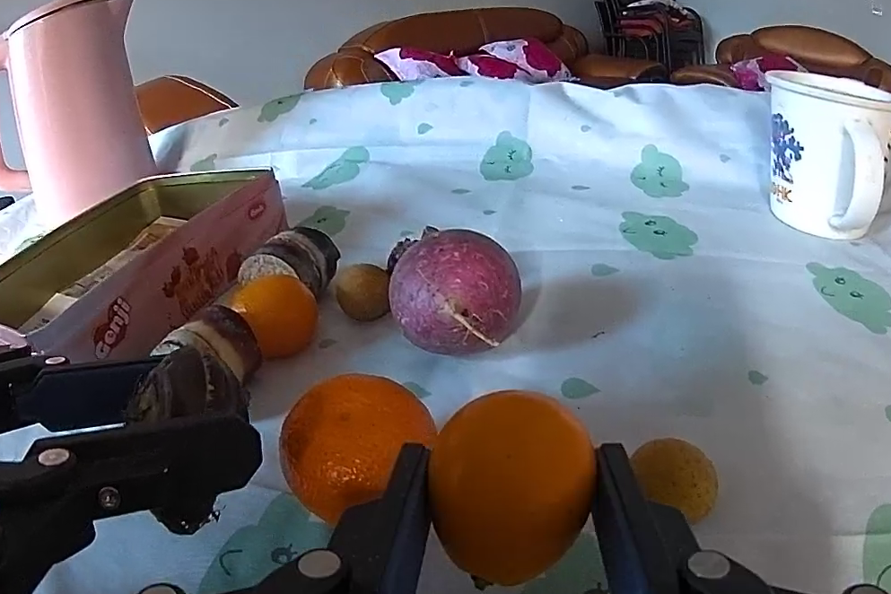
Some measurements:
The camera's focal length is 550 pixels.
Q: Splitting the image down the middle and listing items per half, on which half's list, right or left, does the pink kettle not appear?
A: Right.
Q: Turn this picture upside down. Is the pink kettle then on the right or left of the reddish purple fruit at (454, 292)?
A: Right.
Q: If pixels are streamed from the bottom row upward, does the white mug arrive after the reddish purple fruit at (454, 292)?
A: Yes.
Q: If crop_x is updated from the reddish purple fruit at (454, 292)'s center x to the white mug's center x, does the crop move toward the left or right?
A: Right.
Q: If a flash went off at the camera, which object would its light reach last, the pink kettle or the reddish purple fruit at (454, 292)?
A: The pink kettle.
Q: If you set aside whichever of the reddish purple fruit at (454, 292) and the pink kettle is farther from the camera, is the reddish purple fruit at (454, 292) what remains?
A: Yes.
